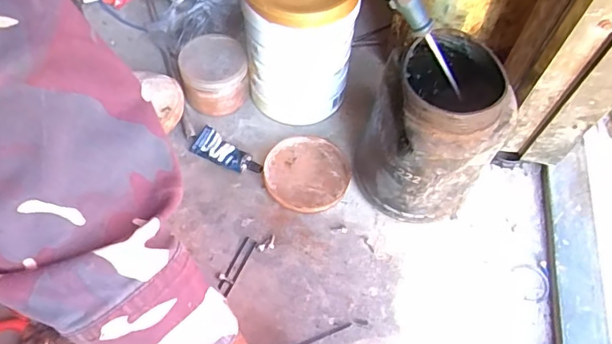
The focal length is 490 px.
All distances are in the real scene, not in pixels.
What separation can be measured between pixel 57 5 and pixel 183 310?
0.564ft

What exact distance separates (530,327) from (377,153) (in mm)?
234

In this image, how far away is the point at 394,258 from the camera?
0.532 m

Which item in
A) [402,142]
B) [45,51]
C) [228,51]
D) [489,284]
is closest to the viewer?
[45,51]

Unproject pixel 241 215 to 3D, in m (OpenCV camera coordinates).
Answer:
(-0.074, 0.050, 0.556)

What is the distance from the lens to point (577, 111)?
48.9cm

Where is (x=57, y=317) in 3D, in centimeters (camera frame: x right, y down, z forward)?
(-12.4, 7.3, 24.5)

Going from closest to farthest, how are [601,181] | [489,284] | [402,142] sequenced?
[402,142] → [489,284] → [601,181]

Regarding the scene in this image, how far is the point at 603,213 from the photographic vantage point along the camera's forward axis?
0.699m

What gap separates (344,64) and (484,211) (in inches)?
9.25

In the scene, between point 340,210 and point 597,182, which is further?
point 597,182

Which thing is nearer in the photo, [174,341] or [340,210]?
[174,341]

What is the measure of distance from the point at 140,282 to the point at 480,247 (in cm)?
40.5

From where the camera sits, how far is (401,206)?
1.710ft

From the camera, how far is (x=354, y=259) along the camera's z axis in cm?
53.3

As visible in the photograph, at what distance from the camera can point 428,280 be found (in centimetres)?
51.8

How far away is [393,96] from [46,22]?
32.6 centimetres

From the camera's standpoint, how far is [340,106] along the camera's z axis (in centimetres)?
63.8

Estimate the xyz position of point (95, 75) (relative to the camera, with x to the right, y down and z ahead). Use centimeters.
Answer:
(-11.4, -5.2, 26.5)

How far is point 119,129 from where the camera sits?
0.275m

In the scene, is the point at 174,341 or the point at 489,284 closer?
the point at 174,341

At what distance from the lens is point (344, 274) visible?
1.720 ft

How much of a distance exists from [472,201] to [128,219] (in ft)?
1.382
